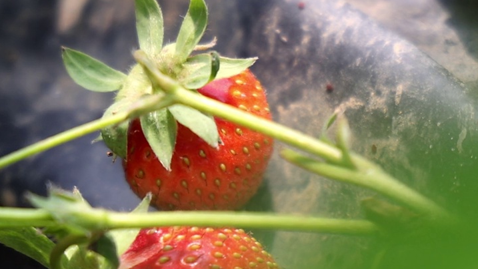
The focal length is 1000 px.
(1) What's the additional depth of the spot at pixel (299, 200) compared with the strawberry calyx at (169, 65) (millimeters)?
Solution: 40 mm
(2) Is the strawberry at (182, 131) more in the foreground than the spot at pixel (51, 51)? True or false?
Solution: true
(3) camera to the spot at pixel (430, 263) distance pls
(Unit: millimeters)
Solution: 91 mm
